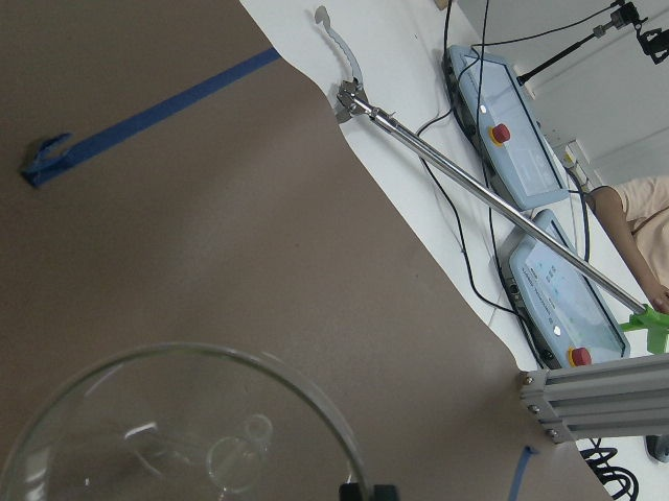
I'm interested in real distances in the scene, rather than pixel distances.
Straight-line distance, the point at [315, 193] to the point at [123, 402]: 193 mm.
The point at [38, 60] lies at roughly 255 mm from the camera.
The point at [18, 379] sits 204 mm from the camera.
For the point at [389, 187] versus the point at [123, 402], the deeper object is the point at [389, 187].
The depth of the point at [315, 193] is 358 mm.
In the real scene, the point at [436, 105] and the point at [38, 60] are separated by 602 mm, point to point.
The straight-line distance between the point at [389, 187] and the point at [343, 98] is 121 mm.
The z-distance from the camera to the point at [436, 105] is 754 mm.
